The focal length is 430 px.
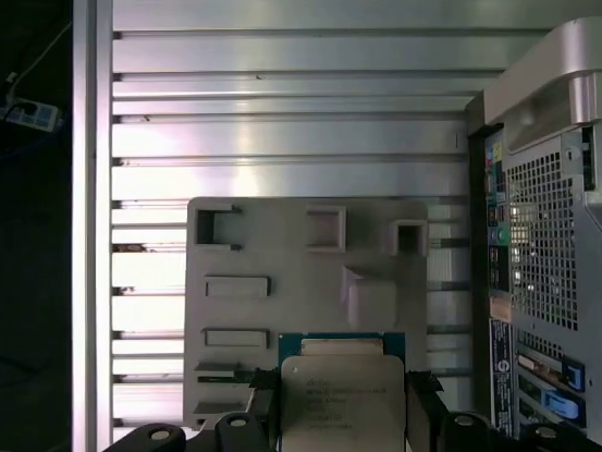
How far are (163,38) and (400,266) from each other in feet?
0.999

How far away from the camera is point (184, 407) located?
0.387m

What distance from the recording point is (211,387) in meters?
0.385

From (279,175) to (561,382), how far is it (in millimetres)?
270

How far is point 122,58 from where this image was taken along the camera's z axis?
0.404 metres

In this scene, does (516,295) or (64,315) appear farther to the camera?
(64,315)

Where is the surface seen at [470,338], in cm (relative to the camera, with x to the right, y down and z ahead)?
(15.6, 10.3, 38.9)

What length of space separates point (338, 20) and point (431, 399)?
1.205 feet

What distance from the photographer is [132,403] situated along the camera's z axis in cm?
39.7

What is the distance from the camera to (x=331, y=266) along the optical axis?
388 mm

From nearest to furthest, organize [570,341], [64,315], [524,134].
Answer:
[570,341]
[524,134]
[64,315]

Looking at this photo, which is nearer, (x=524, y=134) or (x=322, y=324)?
(x=524, y=134)

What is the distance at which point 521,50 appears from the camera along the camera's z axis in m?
0.394

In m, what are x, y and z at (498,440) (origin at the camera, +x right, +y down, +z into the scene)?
(0.049, 0.053, 0.104)

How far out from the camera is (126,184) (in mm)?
401

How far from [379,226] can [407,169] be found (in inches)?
2.34

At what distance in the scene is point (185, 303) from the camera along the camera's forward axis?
0.391 m

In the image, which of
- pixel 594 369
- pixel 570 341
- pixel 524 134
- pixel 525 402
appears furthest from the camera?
pixel 525 402

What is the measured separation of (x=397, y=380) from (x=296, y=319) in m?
0.250

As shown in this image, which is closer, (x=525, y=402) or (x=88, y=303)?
(x=525, y=402)

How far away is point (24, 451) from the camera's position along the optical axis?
1.226 metres

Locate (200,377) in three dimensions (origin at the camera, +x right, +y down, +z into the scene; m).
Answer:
(-0.084, 0.127, 0.366)

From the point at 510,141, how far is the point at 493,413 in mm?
236
